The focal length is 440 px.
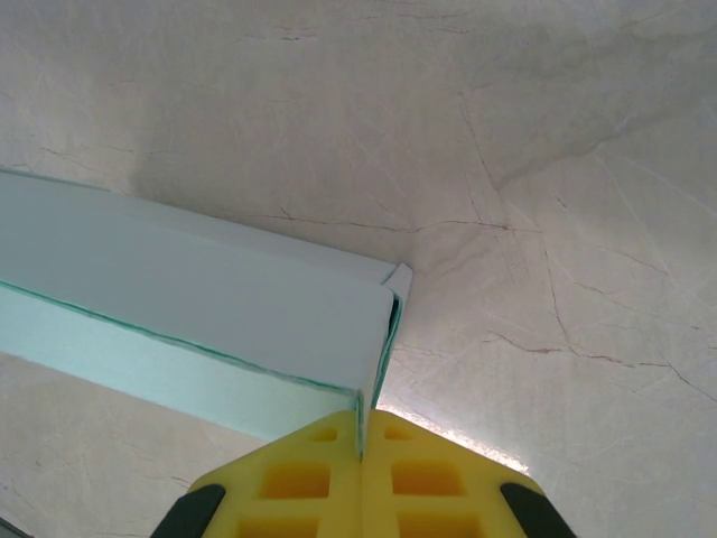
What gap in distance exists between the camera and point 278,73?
0.657 ft

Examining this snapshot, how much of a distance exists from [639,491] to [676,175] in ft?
0.419

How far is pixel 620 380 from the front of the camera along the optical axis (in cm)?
17.7

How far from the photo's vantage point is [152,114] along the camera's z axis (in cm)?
22.2

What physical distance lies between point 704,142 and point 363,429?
0.167 meters

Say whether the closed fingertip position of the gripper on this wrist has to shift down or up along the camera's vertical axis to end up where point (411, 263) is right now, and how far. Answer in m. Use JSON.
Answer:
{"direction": "up", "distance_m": 0.038}

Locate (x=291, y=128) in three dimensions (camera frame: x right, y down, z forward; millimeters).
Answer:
(-28, -65, 202)

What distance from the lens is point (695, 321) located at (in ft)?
0.547

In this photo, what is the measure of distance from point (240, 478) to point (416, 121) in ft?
0.522

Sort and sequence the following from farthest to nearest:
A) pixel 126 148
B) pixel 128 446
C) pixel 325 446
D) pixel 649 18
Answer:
pixel 128 446 → pixel 126 148 → pixel 649 18 → pixel 325 446

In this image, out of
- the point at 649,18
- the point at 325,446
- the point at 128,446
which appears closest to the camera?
the point at 325,446

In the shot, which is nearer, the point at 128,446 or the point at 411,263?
the point at 411,263

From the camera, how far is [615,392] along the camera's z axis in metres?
0.178

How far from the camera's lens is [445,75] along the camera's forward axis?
7.11 inches

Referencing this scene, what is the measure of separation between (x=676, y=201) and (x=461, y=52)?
0.101 m

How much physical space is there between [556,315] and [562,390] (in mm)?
32

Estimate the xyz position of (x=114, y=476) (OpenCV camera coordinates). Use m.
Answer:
(-0.142, 0.123, 0.260)

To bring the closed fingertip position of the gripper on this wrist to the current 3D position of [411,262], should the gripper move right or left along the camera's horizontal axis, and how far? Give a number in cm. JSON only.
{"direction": "right", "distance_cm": 2.4}

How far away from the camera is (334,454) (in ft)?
0.237

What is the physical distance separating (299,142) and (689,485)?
0.216 meters

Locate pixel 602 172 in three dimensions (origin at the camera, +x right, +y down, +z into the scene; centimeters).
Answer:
(9.6, -3.8, 16.9)

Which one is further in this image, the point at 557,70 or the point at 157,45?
the point at 157,45

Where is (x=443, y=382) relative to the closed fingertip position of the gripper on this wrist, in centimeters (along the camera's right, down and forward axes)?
(3.9, 1.5, 10.5)

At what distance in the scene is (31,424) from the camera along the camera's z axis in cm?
27.4

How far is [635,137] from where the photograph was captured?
0.164 metres

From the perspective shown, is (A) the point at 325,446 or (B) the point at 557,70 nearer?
(A) the point at 325,446

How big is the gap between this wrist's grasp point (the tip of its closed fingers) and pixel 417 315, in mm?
108
